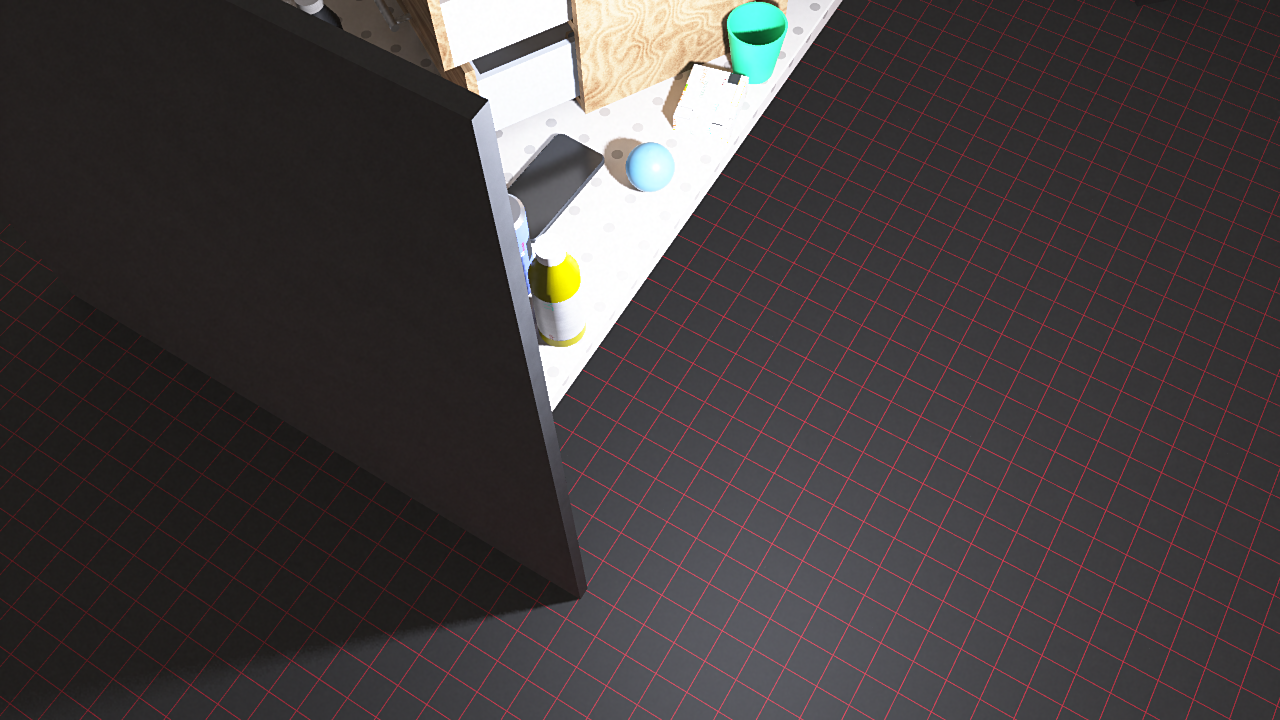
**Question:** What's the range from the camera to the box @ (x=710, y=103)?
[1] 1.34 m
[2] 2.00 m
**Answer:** 1

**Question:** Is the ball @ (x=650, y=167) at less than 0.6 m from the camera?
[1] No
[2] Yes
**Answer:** 1

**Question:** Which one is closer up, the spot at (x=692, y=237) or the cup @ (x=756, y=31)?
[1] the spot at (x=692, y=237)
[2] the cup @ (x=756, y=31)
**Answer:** 2

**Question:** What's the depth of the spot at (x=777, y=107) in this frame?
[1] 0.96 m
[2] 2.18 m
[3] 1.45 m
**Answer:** 2

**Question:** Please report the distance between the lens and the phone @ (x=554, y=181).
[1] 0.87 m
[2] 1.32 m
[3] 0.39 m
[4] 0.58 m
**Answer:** 2

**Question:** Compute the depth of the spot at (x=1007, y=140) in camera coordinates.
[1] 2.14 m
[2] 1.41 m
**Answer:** 1

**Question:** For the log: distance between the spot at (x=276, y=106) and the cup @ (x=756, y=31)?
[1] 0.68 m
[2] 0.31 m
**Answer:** 1

